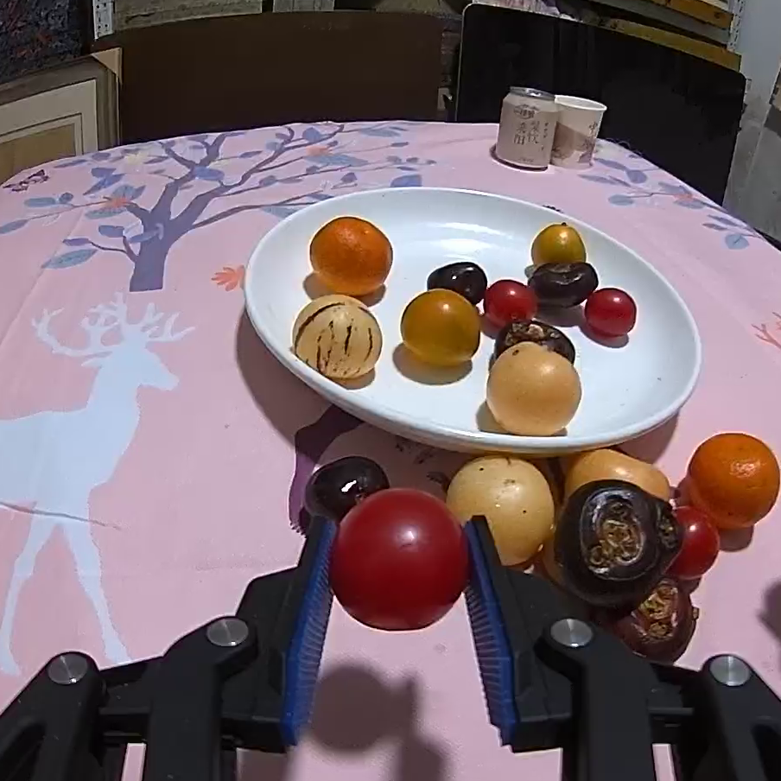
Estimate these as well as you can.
In a depth map from this camera where larger values mean farther, would the red cherry tomato at (396, 572) have a larger value than the glossy dark purple fruit at (344, 482)? Format: JSON
Answer:
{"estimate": "no"}
If a flash went off at the camera, which object would its light reach last, the red cherry tomato at (396, 572) or the glossy dark purple fruit at (344, 482)? Format: JSON
Answer:
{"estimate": "the glossy dark purple fruit"}
